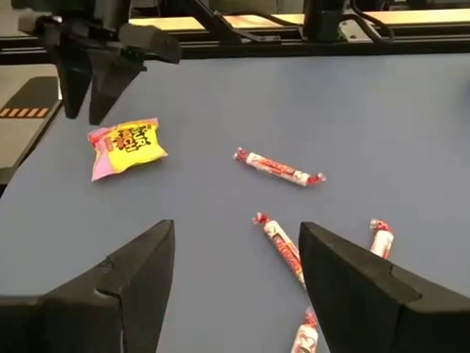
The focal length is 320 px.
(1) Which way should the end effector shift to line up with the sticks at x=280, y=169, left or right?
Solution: right
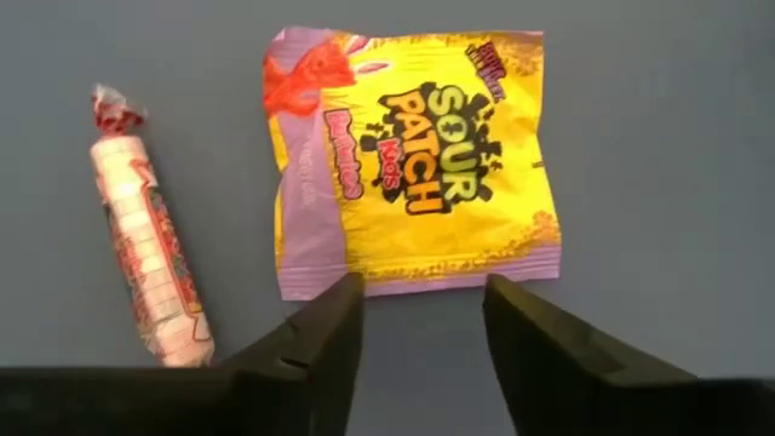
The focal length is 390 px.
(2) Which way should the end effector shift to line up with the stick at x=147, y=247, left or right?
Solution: left
